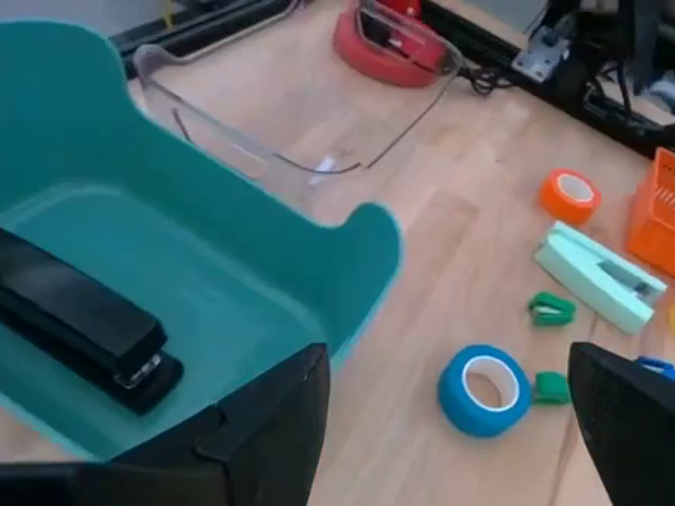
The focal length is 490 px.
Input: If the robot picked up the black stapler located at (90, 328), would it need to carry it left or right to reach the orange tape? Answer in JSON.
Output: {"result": "right"}
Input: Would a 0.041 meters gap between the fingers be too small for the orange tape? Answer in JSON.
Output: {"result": true}
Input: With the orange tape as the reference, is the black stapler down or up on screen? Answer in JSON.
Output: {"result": "down"}
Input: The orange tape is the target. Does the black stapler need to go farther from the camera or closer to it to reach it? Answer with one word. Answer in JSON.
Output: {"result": "farther"}
